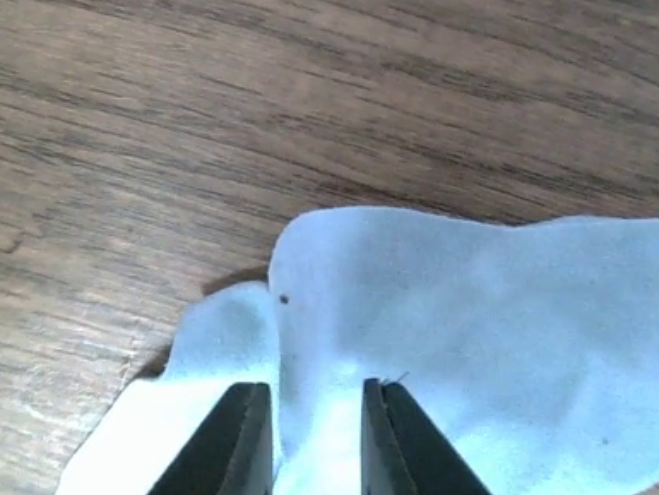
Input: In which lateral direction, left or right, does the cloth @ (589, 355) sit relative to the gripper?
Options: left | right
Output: right
